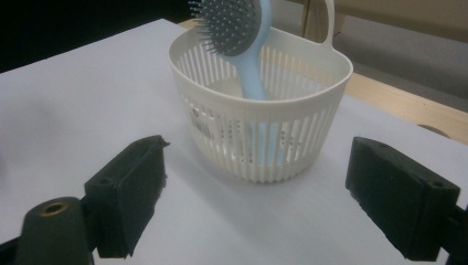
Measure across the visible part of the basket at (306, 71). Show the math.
Actual size ≈ 12.7 cm
Opposite edges: (187, 113), (344, 85)
Size in the image = √((344 - 187)² + (113 - 85)²) = 159 px
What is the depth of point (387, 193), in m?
0.076
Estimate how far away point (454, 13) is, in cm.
114.4
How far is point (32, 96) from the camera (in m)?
0.351
